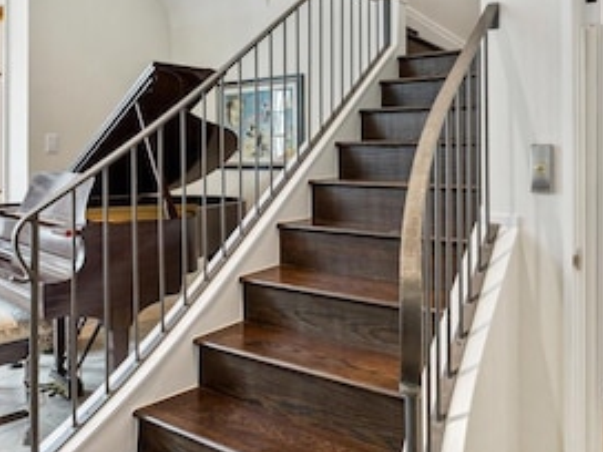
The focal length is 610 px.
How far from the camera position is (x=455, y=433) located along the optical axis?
1581 millimetres

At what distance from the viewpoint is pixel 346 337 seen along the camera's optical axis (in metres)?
2.21

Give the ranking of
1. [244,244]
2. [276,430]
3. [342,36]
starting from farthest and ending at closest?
[342,36], [244,244], [276,430]

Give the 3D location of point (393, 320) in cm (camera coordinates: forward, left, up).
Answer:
(211, -31, -32)

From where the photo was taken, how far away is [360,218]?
276cm

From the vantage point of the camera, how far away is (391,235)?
2.41m

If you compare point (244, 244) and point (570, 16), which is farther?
point (244, 244)

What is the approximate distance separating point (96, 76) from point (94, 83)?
0.06m

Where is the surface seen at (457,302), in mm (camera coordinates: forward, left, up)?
(1892, -473, -229)

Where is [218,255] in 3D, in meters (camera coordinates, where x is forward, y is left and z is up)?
(2.57, 0.36, -0.12)

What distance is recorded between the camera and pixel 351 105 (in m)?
3.19

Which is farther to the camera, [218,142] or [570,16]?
[218,142]

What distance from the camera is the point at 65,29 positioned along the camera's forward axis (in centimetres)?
412

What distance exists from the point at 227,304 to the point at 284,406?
1.70ft

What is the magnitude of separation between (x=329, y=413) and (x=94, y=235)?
1211 mm

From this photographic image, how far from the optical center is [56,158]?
4.19m

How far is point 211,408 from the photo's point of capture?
82.7 inches

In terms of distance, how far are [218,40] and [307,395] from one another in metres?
3.22

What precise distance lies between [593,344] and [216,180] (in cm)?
286

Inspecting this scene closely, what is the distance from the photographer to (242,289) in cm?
248

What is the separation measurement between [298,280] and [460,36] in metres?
2.54

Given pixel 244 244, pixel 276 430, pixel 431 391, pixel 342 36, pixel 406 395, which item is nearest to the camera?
pixel 406 395

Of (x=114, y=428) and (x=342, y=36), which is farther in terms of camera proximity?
(x=342, y=36)
